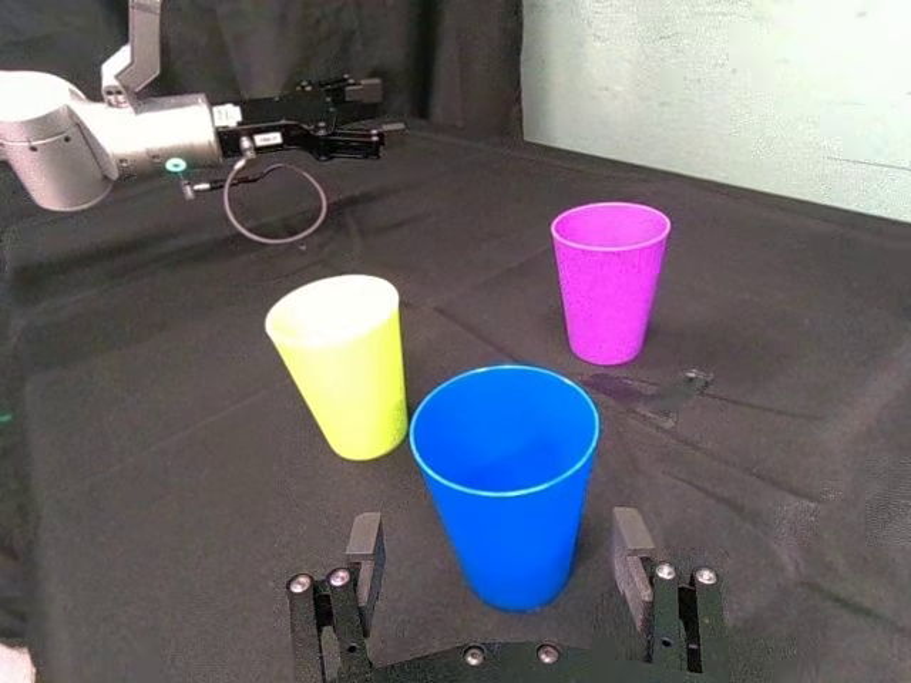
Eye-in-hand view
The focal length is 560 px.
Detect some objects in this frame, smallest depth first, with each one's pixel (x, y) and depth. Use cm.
- blue cup: [504, 454], 23.5 cm
- yellow cup: [339, 419], 27.4 cm
- purple cup: [609, 255], 28.4 cm

